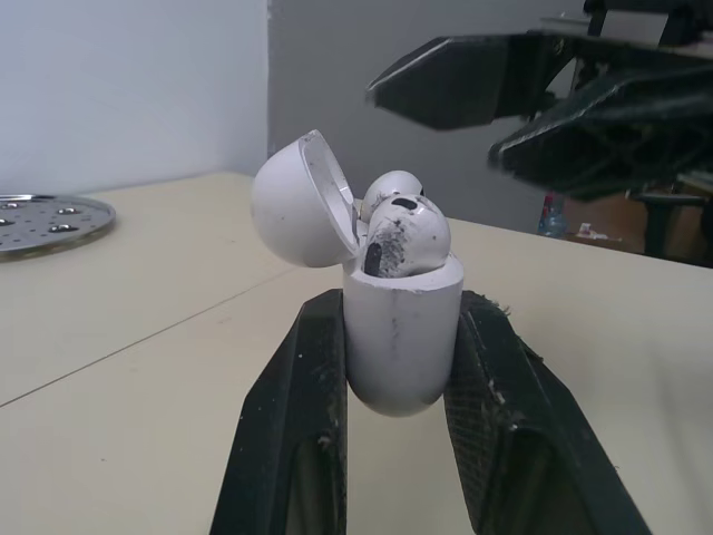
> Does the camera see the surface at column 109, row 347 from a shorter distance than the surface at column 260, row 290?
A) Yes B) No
A
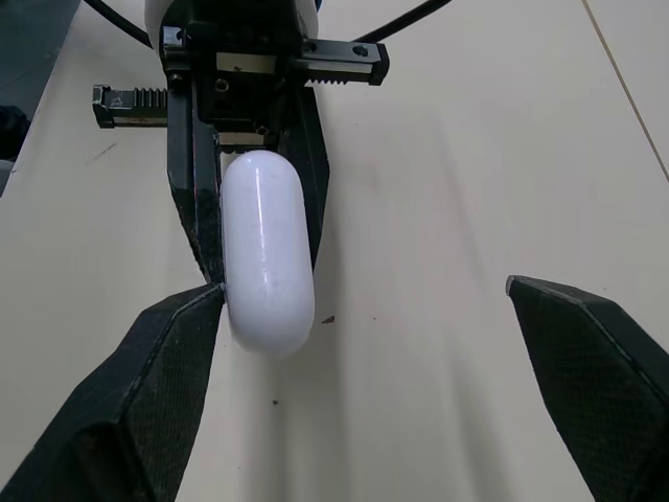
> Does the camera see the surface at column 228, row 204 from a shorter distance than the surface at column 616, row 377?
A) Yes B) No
B
